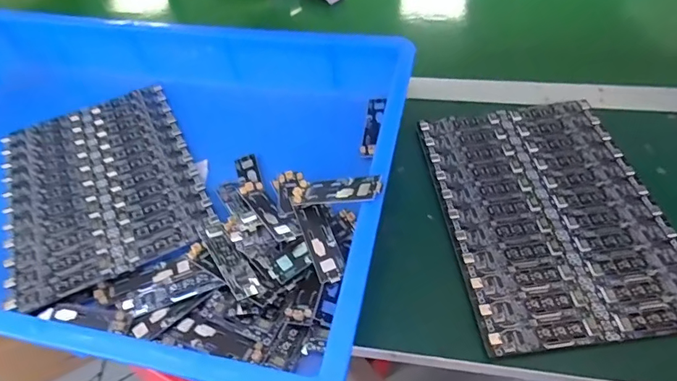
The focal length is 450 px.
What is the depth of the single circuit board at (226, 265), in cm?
38.1
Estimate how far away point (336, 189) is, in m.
0.37
